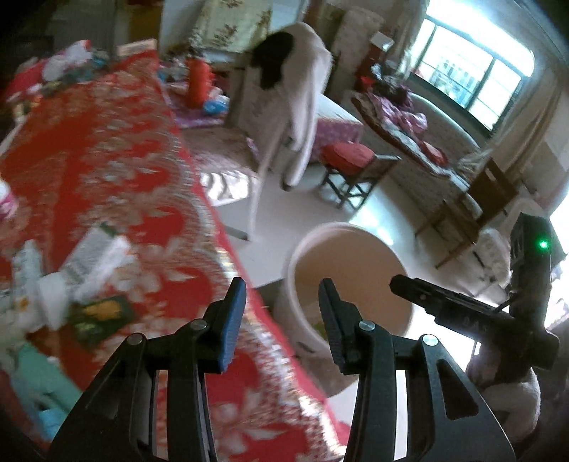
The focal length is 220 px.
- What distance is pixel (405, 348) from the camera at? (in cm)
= 7
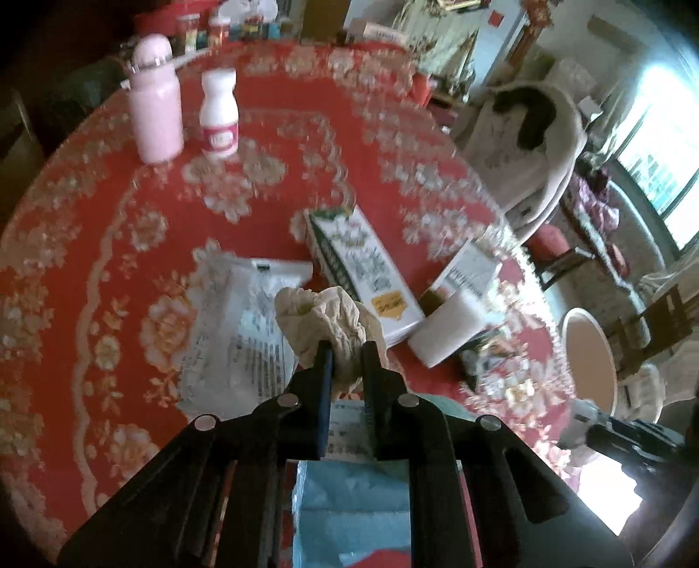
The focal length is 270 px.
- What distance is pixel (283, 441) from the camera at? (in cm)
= 7
